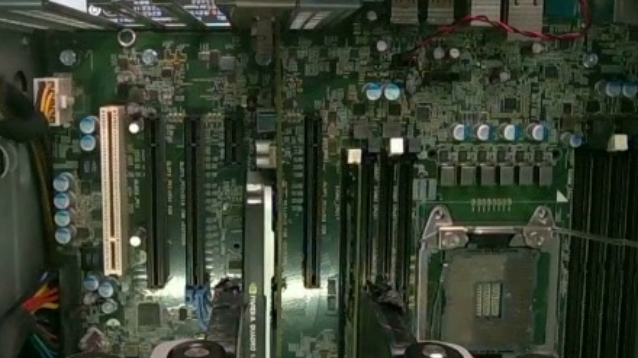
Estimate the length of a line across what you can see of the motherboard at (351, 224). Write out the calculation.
True size ≈ 27.7 cm
Edge pixels: (57, 244), (578, 210)
Size in the image = √((578 - 57)² + (244 - 210)²) = 522 px
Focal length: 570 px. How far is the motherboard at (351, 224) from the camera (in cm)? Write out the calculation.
Distance from the camera = focal length × true size / size in the image = 570 × 27.7 / 522 = 30.2 cm
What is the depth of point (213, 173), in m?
0.299
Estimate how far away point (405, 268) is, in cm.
30.4
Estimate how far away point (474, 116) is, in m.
0.298
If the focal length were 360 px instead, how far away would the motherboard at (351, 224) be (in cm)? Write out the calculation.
Distance from the camera = focal length × true size / size in the image = 360 × 27.7 / 522 = 19.1 cm
